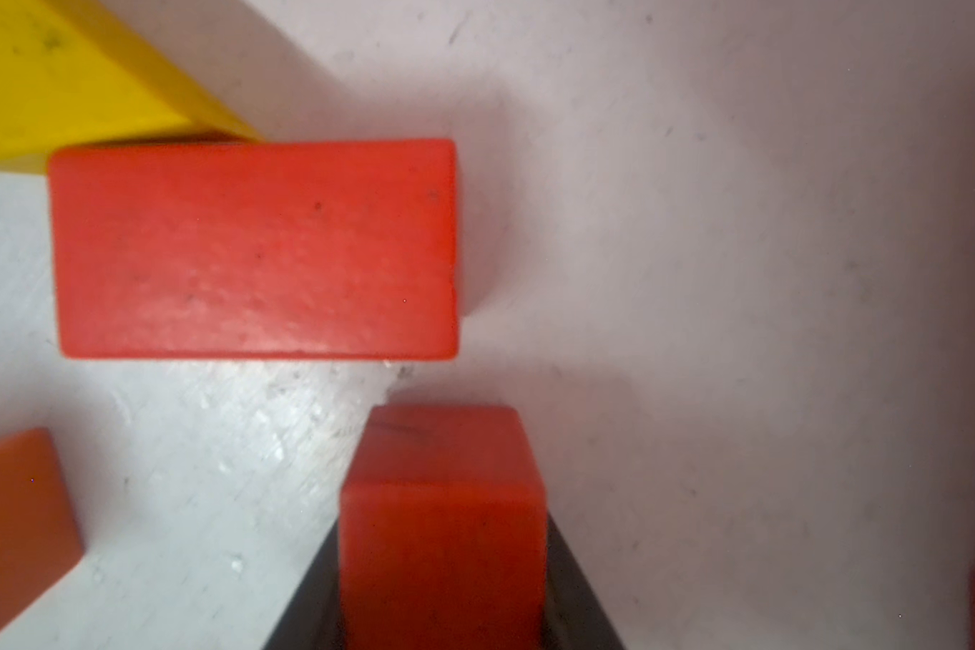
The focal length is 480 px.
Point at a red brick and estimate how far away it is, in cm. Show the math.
Location: (442, 573)
Edge pixels: (339, 545), (546, 545)
Span in pixels = 546 - 339 = 207 px
Actual span ≈ 2.9 cm
Depth = focal length × actual span / span in pixels = 480 × 2.9 / 207 = 6.7 cm
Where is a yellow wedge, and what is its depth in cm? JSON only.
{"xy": [8, 52], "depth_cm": 7.0}
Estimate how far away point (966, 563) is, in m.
0.094
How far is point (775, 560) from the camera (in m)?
0.097
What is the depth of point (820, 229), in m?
0.091
